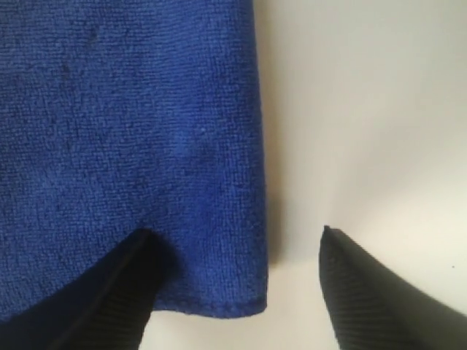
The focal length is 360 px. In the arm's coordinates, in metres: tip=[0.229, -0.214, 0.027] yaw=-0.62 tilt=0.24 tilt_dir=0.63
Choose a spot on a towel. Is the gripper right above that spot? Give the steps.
Towel: at (130, 113)
Spot straight below the gripper: (237, 254)
Gap right in the picture ≈ -0.035 m
Gap up in the picture ≈ 0.046 m
Picture right, in the arm's axes = (cos(yaw), sin(yaw)) = (cos(-0.62), sin(-0.62)) = (0.814, -0.581)
Picture up, in the arm's axes = (-sin(yaw), cos(yaw)) = (0.581, 0.814)
Move = gap right * picture right + gap up * picture up = -0.035 * (0.814, -0.581) + 0.046 * (0.581, 0.814) = (-0.002, 0.058) m
Goal = tip + move = (0.229, -0.214) + (-0.002, 0.058) = (0.227, -0.156) m
Distance to move = sqrt((-0.002)^2 + 0.058^2) = 0.058 m
Lined up (within 0.02 m)? 0.058 >= 0.02, so no
